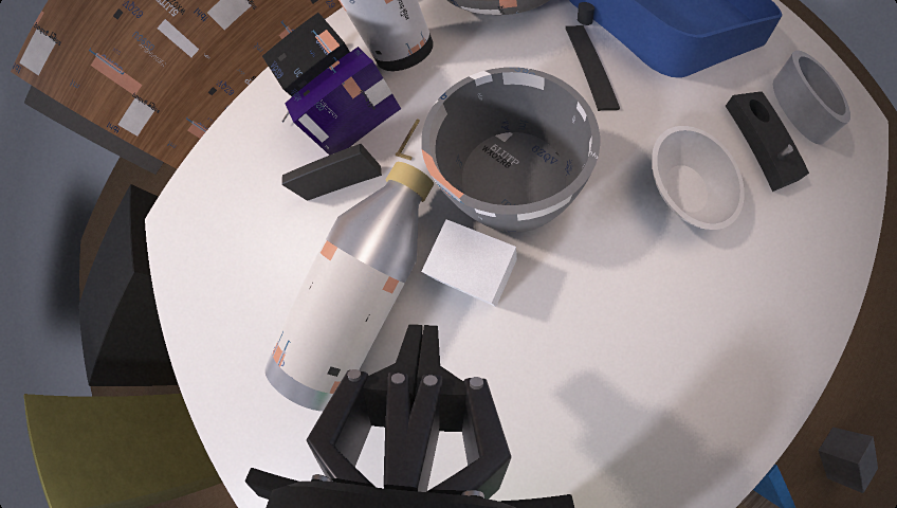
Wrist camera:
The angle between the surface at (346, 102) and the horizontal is 90°.
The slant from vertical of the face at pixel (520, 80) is 3°.
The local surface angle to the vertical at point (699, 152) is 37°.
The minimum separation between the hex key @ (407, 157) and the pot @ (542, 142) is 1.6 in.
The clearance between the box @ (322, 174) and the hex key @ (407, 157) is 0.6 in.
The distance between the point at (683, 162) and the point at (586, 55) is 5.1 in.
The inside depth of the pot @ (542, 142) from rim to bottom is 2.3 in.
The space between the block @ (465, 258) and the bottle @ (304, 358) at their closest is 0.4 in.
